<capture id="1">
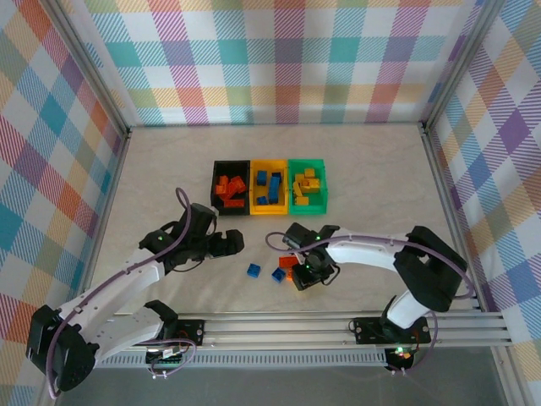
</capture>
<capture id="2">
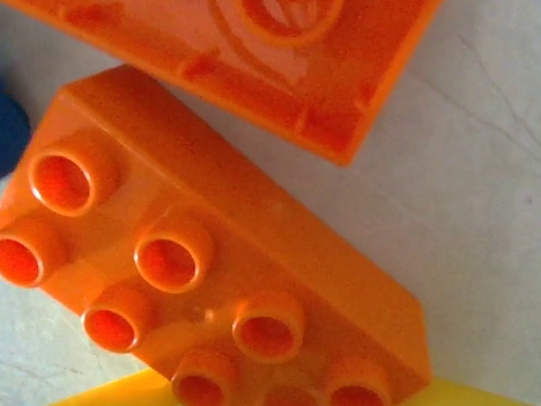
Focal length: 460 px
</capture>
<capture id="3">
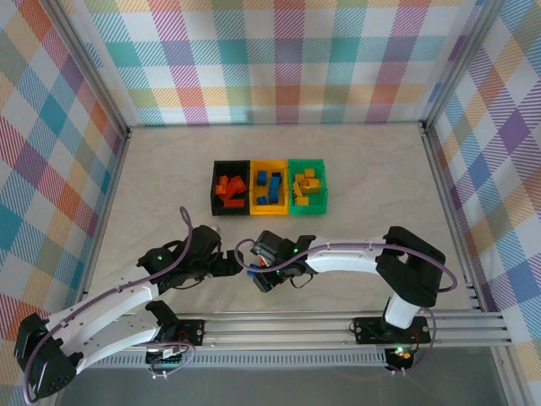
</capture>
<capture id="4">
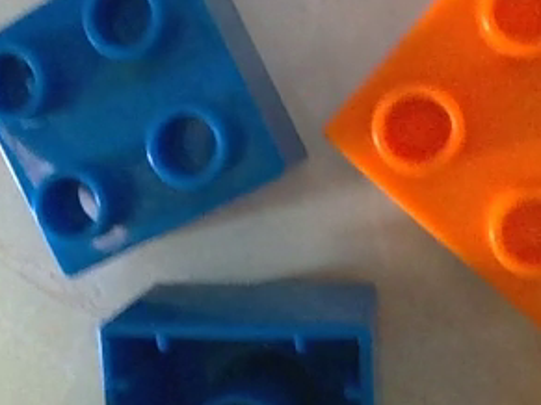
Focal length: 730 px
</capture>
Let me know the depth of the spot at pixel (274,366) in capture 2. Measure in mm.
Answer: approximately 67 mm
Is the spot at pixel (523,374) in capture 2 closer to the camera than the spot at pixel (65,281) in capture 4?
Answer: yes
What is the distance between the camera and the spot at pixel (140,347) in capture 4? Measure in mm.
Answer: approximately 91 mm
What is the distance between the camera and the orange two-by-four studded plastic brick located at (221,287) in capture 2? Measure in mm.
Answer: approximately 62 mm
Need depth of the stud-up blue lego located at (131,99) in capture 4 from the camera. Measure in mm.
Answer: approximately 84 mm
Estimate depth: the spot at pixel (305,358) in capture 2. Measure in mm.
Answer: approximately 65 mm
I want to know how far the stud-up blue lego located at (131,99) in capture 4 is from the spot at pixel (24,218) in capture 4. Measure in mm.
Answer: approximately 38 mm
